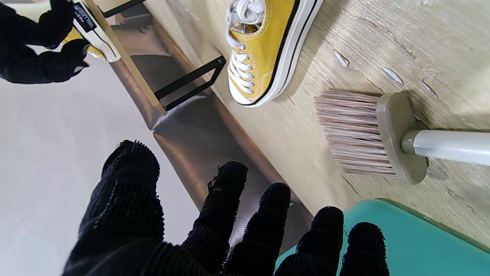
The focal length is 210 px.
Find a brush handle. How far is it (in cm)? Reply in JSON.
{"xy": [451, 147], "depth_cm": 11.8}
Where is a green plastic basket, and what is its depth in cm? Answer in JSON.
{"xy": [420, 238], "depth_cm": 17.5}
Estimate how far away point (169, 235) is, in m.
0.474
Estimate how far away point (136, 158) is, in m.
0.076
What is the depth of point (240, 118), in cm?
53.5
